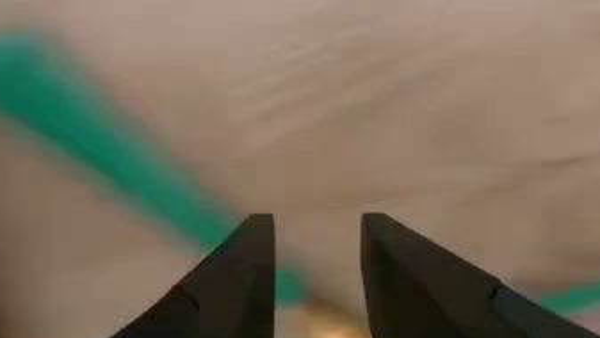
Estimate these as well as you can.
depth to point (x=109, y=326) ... 154 millimetres.
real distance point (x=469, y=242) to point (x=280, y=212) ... 47 millimetres.
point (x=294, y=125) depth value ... 141 millimetres.
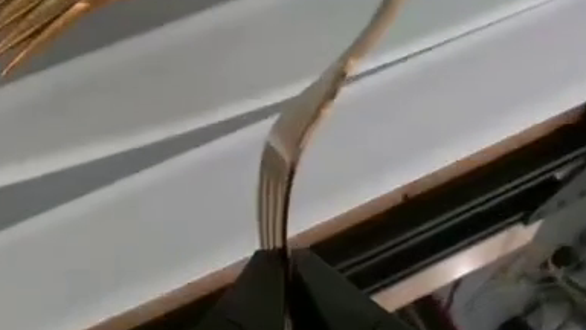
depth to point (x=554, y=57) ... 232 millimetres.
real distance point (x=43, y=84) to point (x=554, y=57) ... 212 millimetres.
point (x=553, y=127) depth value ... 345 millimetres.
